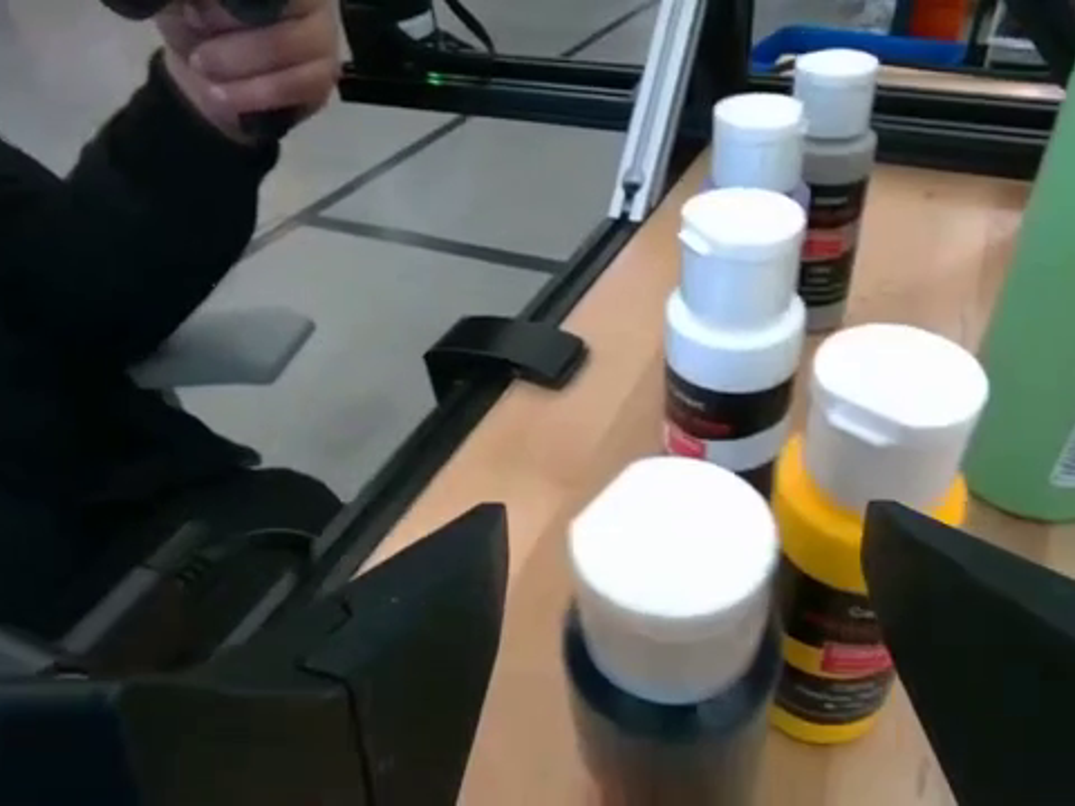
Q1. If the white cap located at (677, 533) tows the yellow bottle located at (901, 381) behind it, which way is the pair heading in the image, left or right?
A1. left

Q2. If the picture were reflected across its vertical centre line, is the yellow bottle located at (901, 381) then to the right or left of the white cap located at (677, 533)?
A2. left

